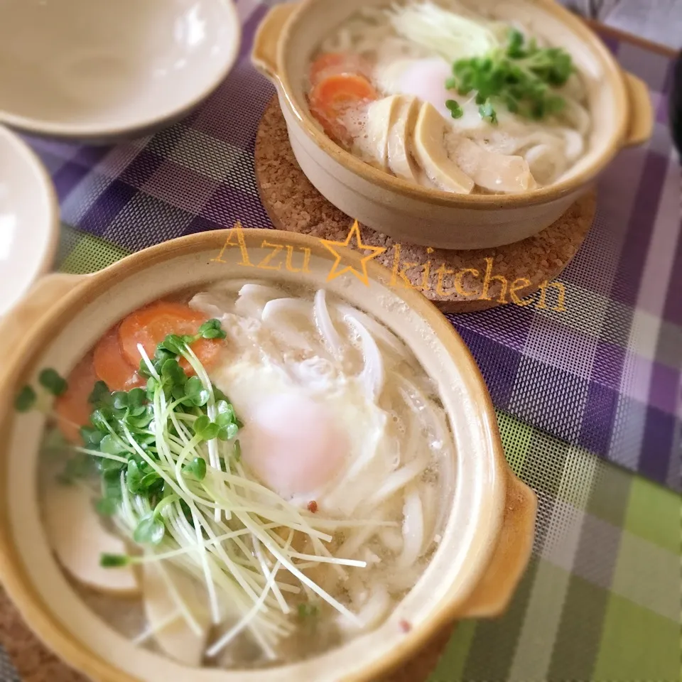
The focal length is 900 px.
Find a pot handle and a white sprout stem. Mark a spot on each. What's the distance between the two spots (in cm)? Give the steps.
Pot handle: at (505, 555), depth: about 31.4 cm
White sprout stem: at (209, 409), depth: about 33.6 cm
Offset across the image: about 11.7 cm
Depth offset = 33.6 - 31.4 = 2.2 cm
Distance = sqrt(offset across the image^2 + depth offset^2) = sqrt(11.7^2 + 2.2^2) = 11.9 cm
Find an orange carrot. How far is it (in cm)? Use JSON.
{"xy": [163, 326], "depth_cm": 35.0}
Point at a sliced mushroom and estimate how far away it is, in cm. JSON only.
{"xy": [84, 540], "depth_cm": 30.8}
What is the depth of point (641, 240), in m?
0.479
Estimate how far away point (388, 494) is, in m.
0.340
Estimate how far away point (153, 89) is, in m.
0.476
